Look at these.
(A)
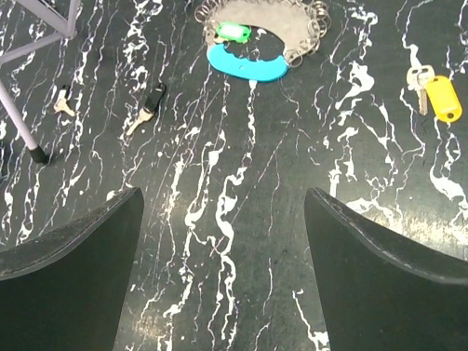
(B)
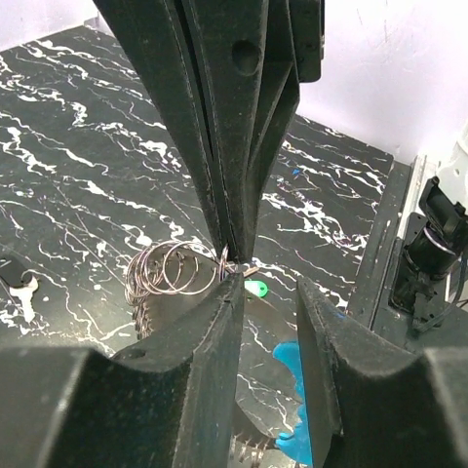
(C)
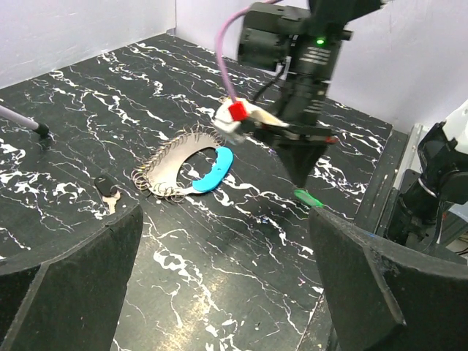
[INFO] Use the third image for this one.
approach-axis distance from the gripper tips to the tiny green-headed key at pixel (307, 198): 19.3 cm
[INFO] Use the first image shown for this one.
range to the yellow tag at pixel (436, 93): 35.3 cm
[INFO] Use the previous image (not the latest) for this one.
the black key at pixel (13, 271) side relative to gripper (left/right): Left
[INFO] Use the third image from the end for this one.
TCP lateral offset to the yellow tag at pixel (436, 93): Right by 20.6 cm
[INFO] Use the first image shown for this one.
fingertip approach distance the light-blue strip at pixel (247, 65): 29.8 cm
